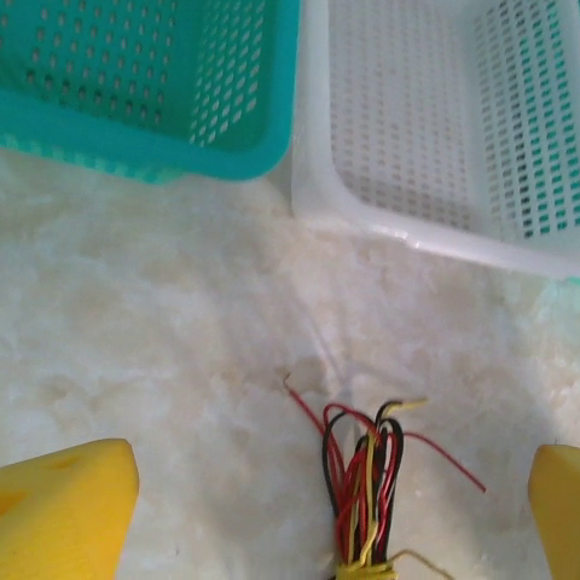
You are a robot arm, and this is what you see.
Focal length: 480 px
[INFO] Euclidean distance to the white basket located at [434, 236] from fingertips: 7.7in
